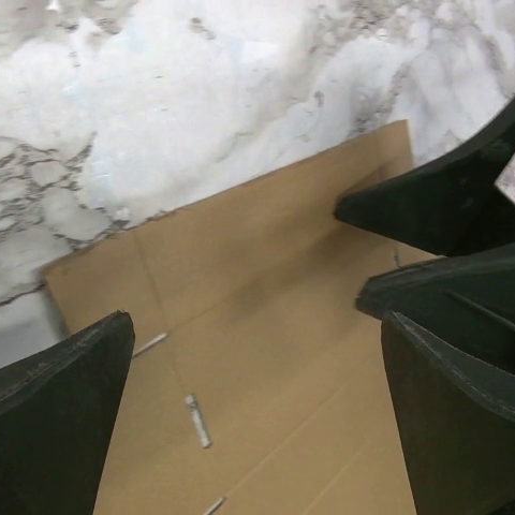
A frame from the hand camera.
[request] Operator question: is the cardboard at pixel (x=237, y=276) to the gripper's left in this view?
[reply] yep
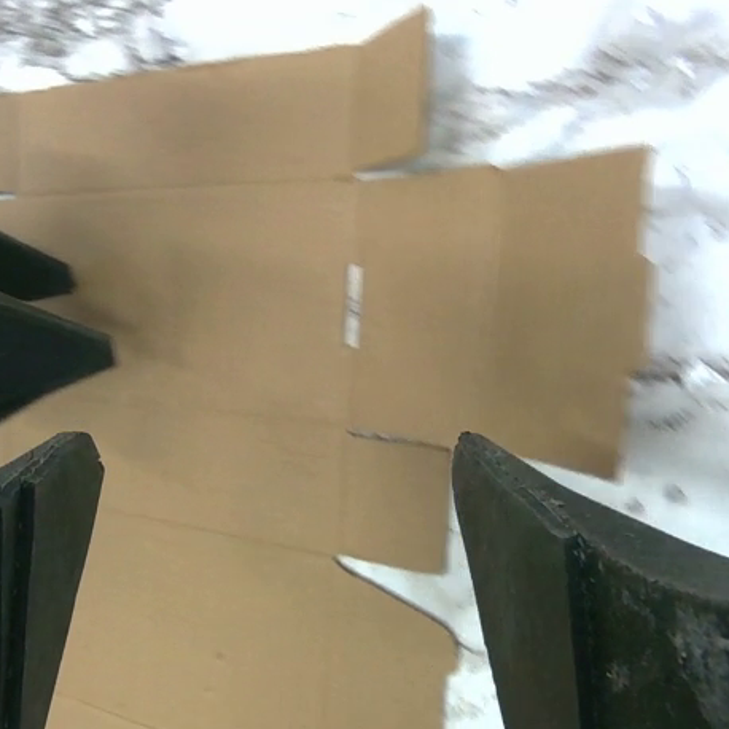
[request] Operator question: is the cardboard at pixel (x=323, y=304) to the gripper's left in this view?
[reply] nope
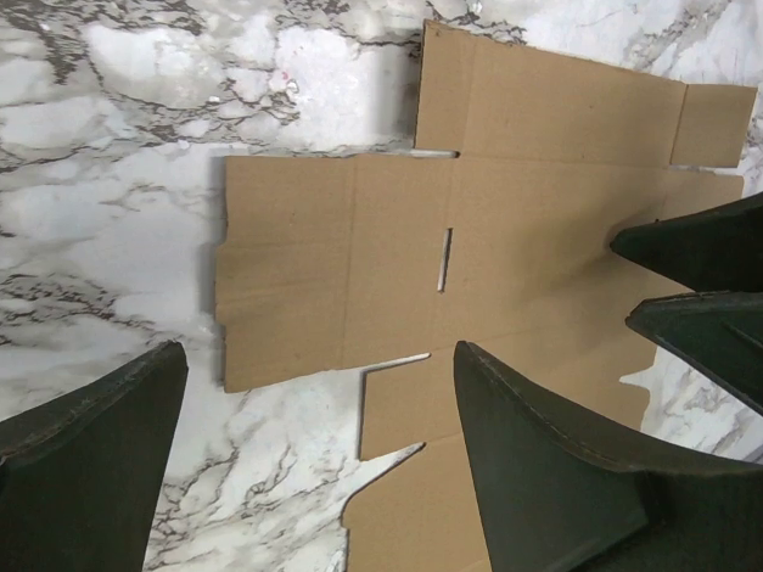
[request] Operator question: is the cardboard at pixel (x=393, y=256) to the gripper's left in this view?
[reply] nope
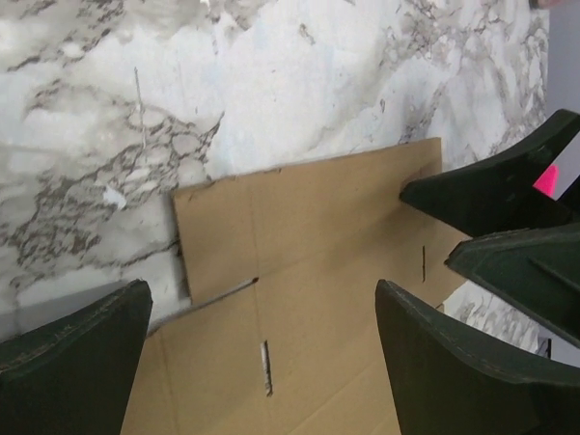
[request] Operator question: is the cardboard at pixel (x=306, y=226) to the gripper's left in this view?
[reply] nope
